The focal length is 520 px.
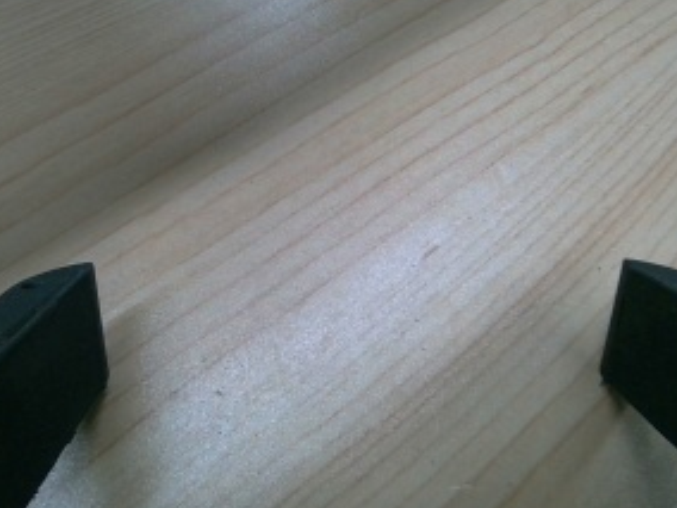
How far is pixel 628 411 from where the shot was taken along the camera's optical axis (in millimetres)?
127

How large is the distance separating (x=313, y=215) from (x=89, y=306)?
0.235ft

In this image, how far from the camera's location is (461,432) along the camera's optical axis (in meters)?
0.122

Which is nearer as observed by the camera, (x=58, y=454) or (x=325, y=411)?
(x=58, y=454)

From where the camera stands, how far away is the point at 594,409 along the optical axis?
127mm

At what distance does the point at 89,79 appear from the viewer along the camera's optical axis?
0.543ft

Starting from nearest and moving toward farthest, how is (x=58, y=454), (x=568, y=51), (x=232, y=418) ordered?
1. (x=58, y=454)
2. (x=232, y=418)
3. (x=568, y=51)

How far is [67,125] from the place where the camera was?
0.510 feet

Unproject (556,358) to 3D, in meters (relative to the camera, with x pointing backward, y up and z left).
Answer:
(-0.132, -0.026, -0.053)

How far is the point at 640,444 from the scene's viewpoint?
124mm

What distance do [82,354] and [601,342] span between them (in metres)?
0.120

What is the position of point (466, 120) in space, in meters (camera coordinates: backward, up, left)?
(-0.165, 0.042, -0.039)

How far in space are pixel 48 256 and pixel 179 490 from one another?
73 mm

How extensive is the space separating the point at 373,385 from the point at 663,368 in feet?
0.195

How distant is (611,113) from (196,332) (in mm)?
143

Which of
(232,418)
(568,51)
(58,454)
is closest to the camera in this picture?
(58,454)

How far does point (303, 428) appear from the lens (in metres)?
0.120

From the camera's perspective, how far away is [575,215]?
151 mm

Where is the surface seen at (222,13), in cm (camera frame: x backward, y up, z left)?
(-18.3, 8.7, 4.2)

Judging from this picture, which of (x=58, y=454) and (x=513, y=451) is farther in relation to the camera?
(x=513, y=451)

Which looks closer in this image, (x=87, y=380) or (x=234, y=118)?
(x=87, y=380)

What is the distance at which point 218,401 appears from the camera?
121mm

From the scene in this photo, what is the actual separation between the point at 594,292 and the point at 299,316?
78 mm
